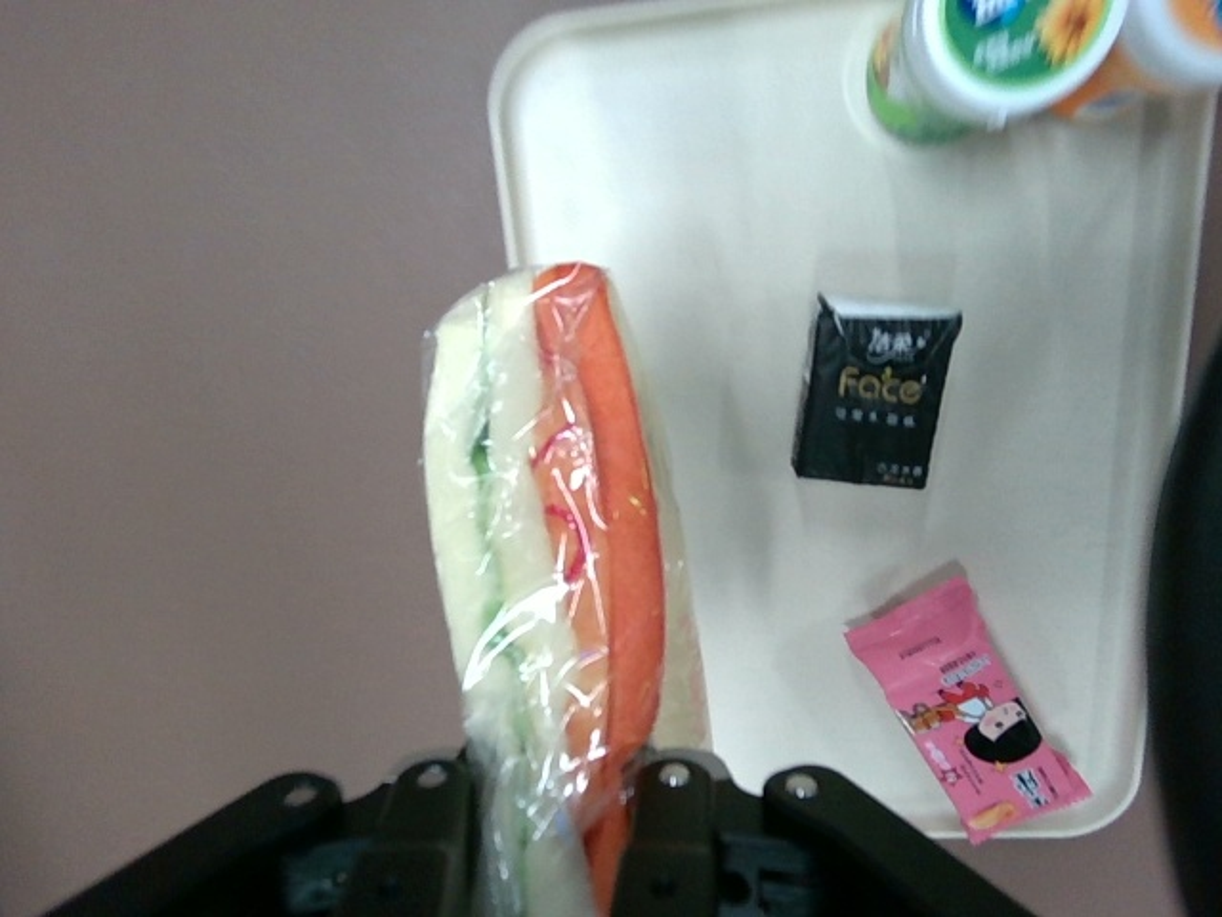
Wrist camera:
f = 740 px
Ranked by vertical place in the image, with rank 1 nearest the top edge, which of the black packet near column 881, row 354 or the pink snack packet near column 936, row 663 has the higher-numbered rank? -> The pink snack packet.
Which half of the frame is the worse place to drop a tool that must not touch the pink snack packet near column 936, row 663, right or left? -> Right.
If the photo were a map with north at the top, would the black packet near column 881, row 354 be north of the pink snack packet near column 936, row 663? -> Yes.
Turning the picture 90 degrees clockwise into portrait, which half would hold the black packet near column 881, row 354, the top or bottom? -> Bottom.
